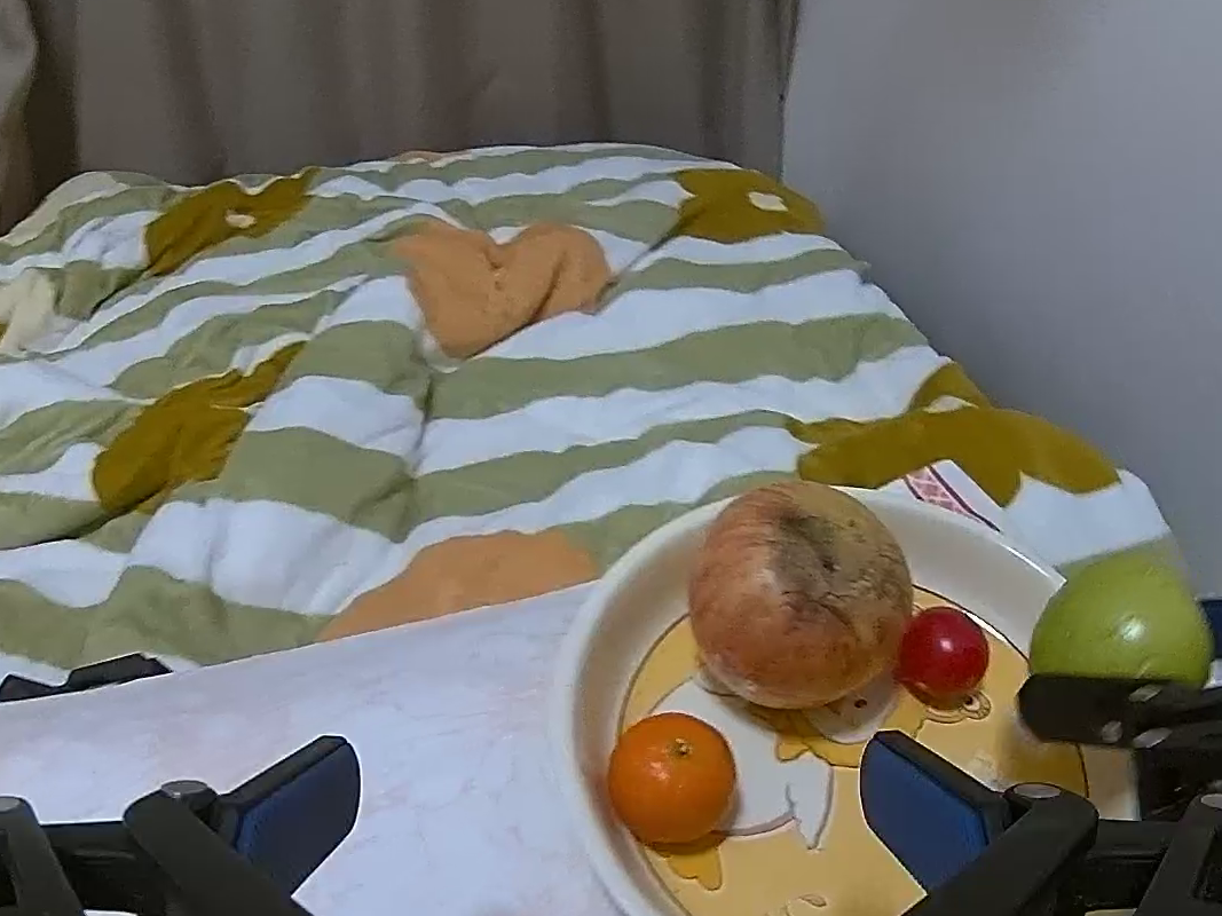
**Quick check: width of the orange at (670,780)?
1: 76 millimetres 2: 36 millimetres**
2

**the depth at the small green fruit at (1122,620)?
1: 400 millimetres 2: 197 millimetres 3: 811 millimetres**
2

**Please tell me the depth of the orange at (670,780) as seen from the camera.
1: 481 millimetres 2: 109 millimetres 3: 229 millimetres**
3

